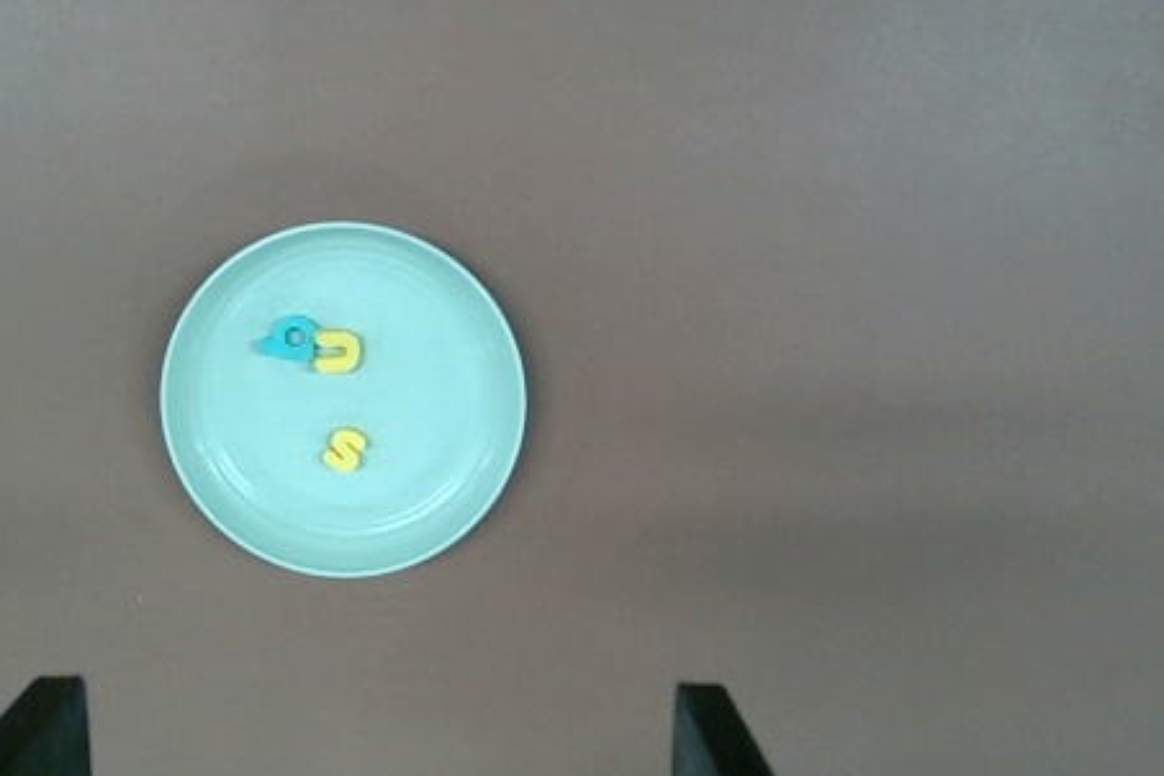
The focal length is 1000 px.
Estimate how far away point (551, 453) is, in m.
0.575
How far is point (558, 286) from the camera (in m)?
0.558
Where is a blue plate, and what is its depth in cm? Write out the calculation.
Location: (435, 389)
Opposite edges: (160, 400), (525, 400)
Span in pixels = 525 - 160 = 365 px
Actual span ≈ 19.9 cm
Depth = focal length · actual span / span in pixels = 1000 · 19.9 / 365 = 54.5 cm
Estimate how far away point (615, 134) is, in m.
0.544
